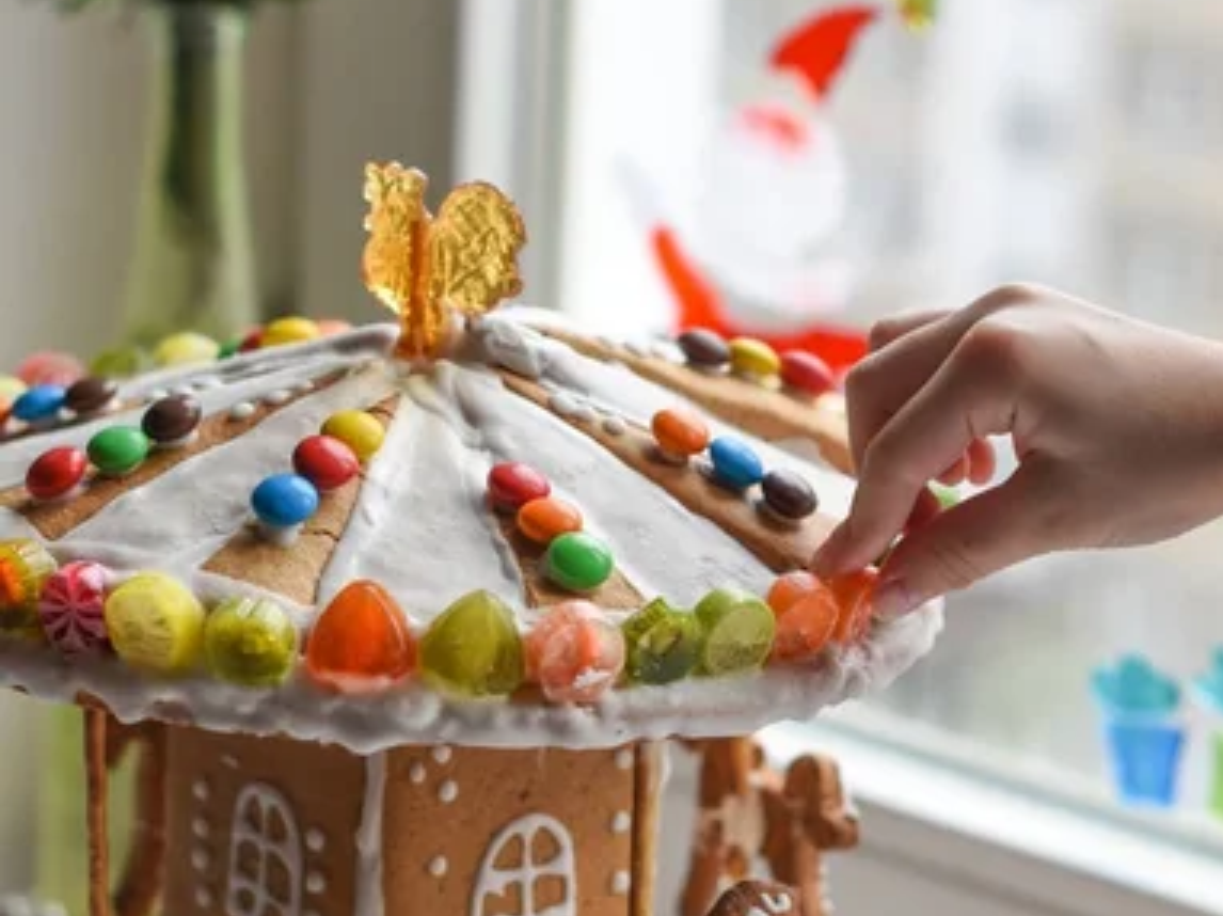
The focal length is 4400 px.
Prompt: Tell me the distance between the spot at pixel (369, 670) and the spot at pixel (308, 161). Answer in feet. A rough figure will do.
Response: The actual distance between the spot at pixel (369, 670) and the spot at pixel (308, 161) is close to 2 feet.

Prompt: closer to camera: the spot at pixel (369, 670) or the spot at pixel (8, 821)?
Response: Checking the spot at pixel (369, 670) against the spot at pixel (8, 821), the one with less depth is the spot at pixel (369, 670).

Prompt: What distance separates the glass vase at (193, 180) from the camera in feet? A rough figure will do.
Response: From where the picture was taken, the glass vase at (193, 180) is about 4 feet away.

Prompt: Along the viewing direction, how far away is the spot at pixel (904, 629) in feet? A rough figure will do.
Response: From where the picture was taken, the spot at pixel (904, 629) is about 3 feet away.

Prompt: Find the distance between the spot at pixel (308, 161) and the camera. Answer in feet. A rough figure will do.
Response: The z-distance from the camera to the spot at pixel (308, 161) is 5 feet.

